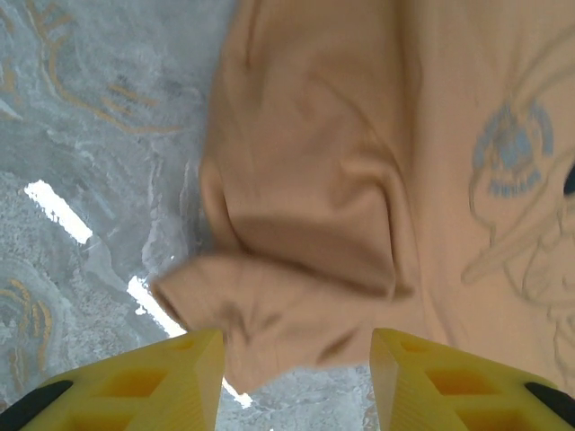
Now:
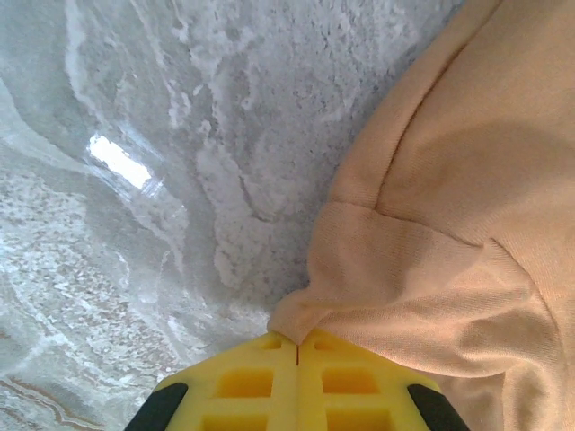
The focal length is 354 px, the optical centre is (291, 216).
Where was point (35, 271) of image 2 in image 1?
[85, 341]
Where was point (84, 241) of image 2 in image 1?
[120, 327]
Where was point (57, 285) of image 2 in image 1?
[94, 350]
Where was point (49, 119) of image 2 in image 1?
[125, 269]
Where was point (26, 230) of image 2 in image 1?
[90, 319]
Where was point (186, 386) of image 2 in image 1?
on the gripper
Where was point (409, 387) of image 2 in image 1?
on the gripper
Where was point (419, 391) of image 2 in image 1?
on the gripper
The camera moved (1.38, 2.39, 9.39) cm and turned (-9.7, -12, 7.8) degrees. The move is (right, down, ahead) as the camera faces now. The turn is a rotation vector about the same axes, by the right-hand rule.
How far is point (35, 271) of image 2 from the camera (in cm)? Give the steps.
In image 1: (85, 341)
Lens distortion: small
Without the rotation = (85, 341) rotated by (9.7, 12, -7.8) degrees = (193, 288)
Shift in x = 193 - 35 = 158 px
Pixels from centre = 193 - 291 = -98 px
Depth = (focal length * move right - pixels from centre * move ahead) / shift = (354 * 1.38 - (-98) * 9.39) / 158 = (488.52 - (-920.22)) / 158 = 1408.74 / 158 = 8.9 cm
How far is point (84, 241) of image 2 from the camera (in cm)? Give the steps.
In image 1: (120, 327)
Lens distortion: small
Without the rotation = (120, 327) rotated by (9.7, 12, -7.8) degrees = (219, 274)
Shift in x = 219 - 84 = 135 px
Pixels from centre = 219 - 291 = -72 px
Depth = (focal length * move right - pixels from centre * move ahead) / shift = (354 * 1.38 - (-72) * 9.39) / 135 = (488.52 - (-676.08)) / 135 = 1164.6 / 135 = 8.6 cm
